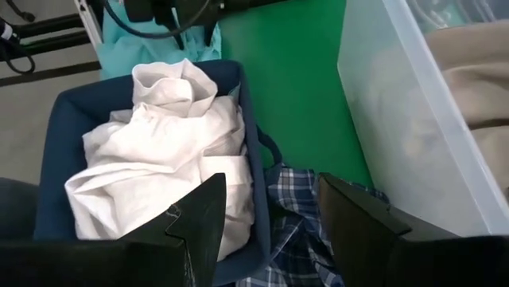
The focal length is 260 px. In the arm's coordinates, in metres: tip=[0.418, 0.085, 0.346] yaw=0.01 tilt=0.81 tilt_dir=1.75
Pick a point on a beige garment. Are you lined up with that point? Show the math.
Beige garment: pixel (469, 48)
Going straight down, the gripper lands at: (294, 237)
Gap right in the image ≈ 0.244 m
Gap up in the image ≈ 0.224 m
Image right, in the arm's axes = (cos(yaw), sin(yaw)) = (cos(0.01), sin(0.01)) = (1.000, 0.010)
Image up, in the arm's axes = (-sin(yaw), cos(yaw)) = (-0.010, 1.000)
Move = gap right · image right + gap up · image up = 0.244 · (1.000, 0.010) + 0.224 · (-0.010, 1.000) = (0.242, 0.226) m
Target = tip + move = (0.418, 0.085) + (0.242, 0.226) = (0.660, 0.311) m
Distance to move = √(0.242² + 0.226²) = 0.331 m
Lined up (within 0.02 m)? 0.331 ≥ 0.02, so no
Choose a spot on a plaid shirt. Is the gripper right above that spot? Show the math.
Plaid shirt: pixel (301, 266)
Going straight down, the gripper lands at: (294, 237)
Gap right in the image ≈ 0.007 m
Gap up in the image ≈ -0.035 m
Image right, in the arm's axes = (cos(yaw), sin(yaw)) = (cos(0.01), sin(0.01)) = (1.000, 0.010)
Image up, in the arm's axes = (-sin(yaw), cos(yaw)) = (-0.010, 1.000)
Move = gap right · image right + gap up · image up = 0.007 · (1.000, 0.010) + (-0.035) · (-0.010, 1.000) = (0.007, -0.035) m
Target = tip + move = (0.418, 0.085) + (0.007, -0.035) = (0.425, 0.050) m
Distance to move = √(0.007² + (-0.035)²) = 0.036 m
Lined up (within 0.02 m)? 0.036 ≥ 0.02, so no
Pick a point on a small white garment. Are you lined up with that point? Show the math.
Small white garment: pixel (169, 143)
Going straight down, the gripper lands at: (294, 237)
Gap right in the image ≈ -0.152 m
Gap up in the image ≈ 0.111 m
Image right, in the arm's axes = (cos(yaw), sin(yaw)) = (cos(0.01), sin(0.01)) = (1.000, 0.010)
Image up, in the arm's axes = (-sin(yaw), cos(yaw)) = (-0.010, 1.000)
Move = gap right · image right + gap up · image up = -0.152 · (1.000, 0.010) + 0.111 · (-0.010, 1.000) = (-0.153, 0.109) m
Target = tip + move = (0.418, 0.085) + (-0.153, 0.109) = (0.265, 0.194) m
Distance to move = √((-0.153)² + 0.109²) = 0.188 m
Lined up (within 0.02 m)? 0.188 ≥ 0.02, so no
